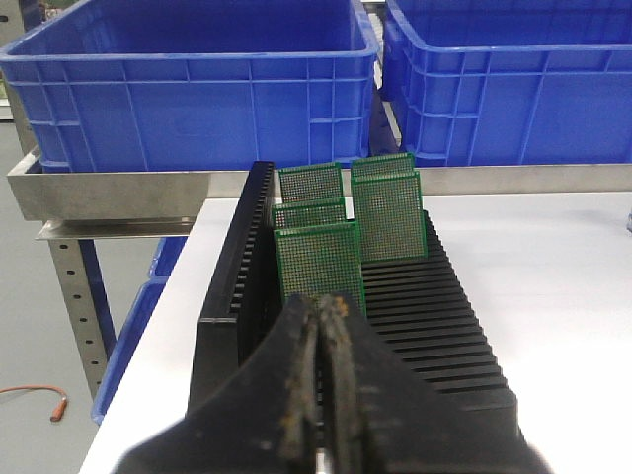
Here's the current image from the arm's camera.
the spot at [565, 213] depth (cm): 56.7
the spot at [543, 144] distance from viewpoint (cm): 60.3
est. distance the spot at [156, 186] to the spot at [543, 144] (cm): 48.3
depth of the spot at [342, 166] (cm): 60.7
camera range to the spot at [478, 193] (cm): 62.2
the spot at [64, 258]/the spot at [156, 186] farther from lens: spot at [64, 258]
